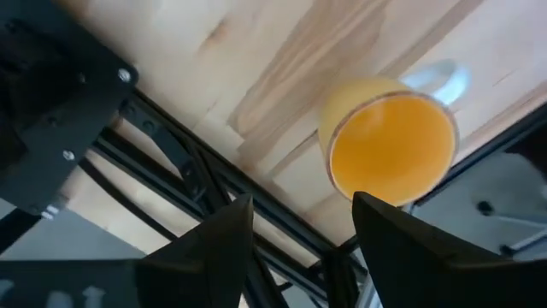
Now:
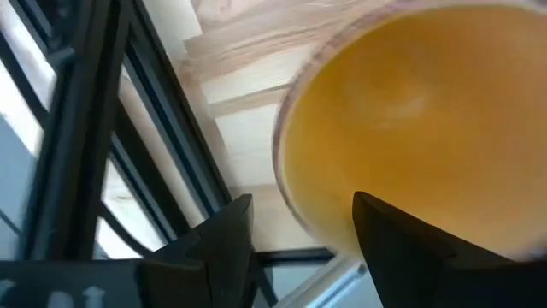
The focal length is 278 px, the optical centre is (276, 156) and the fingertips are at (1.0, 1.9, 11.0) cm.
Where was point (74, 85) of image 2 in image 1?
[213, 203]
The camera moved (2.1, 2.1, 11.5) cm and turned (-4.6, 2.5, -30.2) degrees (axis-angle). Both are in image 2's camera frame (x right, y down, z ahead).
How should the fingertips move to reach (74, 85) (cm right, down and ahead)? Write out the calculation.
Match in image 1: (213, 203)
Lens distortion: small
With the camera's turn undone = (213, 203) rotated by (4.6, -2.5, 30.2) degrees = (191, 140)
Disparity in x = 191 - 74 = 117 px
Pixels from centre = 191 - 276 = -85 px
Depth = (focal length * move right - pixels from centre * move ahead) / disparity = (278 * 2.1 - (-85) * 11.5) / 117 = (583.8 - (-977.5)) / 117 = 1561.3 / 117 = 13.3 cm
Right of the camera = (x - centre x) * depth / focal length = (74 - 276) * 13.3 / 278 = -9.7 cm
Down from the camera = (y - centre y) * depth / focal length = (85 - 156) * 13.3 / 278 = -3.4 cm
From the fingertips = (right, down, depth) - fingertips = (-9.7, -3.4, 13.3) - (1.0, 1.9, 11.0) = (-10.7, -5.3, 2.3) cm
Is that point where the fingertips would close? no
